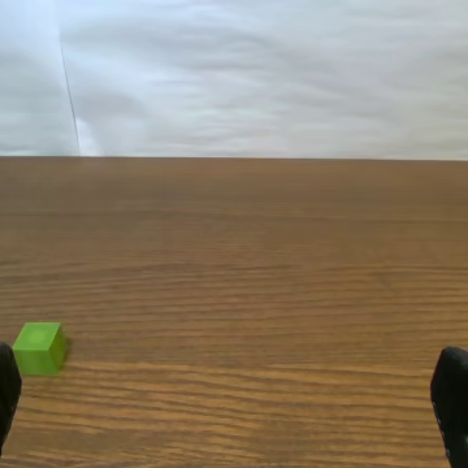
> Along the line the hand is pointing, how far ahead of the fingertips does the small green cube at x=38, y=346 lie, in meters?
0.144 meters
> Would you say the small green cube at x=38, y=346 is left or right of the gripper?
left
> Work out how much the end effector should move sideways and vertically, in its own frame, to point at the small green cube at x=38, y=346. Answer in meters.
0.128 meters left and 0.127 meters down
